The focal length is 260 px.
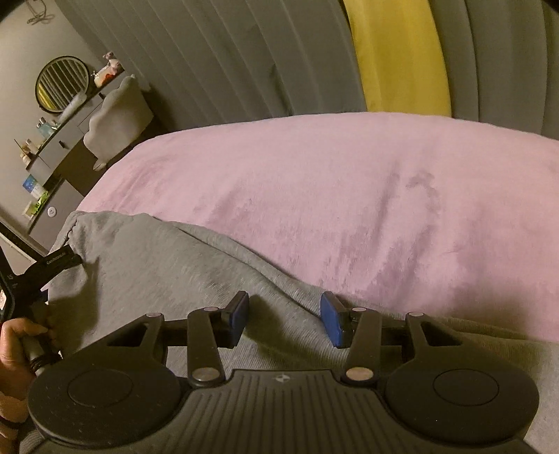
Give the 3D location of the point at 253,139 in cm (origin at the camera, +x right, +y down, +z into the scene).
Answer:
(-4.6, -14.5, 35.4)

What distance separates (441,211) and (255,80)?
1.11 m

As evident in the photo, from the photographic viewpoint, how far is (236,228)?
0.26m

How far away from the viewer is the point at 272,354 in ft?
0.44

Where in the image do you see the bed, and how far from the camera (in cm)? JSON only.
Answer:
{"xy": [349, 195], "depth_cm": 22.3}

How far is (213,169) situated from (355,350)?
0.33 meters

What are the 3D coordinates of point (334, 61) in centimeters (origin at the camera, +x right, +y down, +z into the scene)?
(18.1, -64.8, 76.3)

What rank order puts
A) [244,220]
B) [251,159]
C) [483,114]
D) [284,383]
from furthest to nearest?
[483,114] → [251,159] → [244,220] → [284,383]

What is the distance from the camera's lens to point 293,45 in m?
0.76

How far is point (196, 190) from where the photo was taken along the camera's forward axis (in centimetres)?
33.1

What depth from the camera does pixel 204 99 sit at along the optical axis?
4.126 ft

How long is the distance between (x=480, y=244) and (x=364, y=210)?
0.328ft

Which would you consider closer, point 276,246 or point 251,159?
point 276,246

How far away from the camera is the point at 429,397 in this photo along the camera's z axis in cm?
4.4

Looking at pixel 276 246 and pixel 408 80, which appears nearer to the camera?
pixel 276 246

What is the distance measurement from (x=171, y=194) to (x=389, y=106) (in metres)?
0.85

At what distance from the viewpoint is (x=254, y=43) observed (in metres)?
0.82

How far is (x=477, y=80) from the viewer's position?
572 mm

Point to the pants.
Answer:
[167, 265]
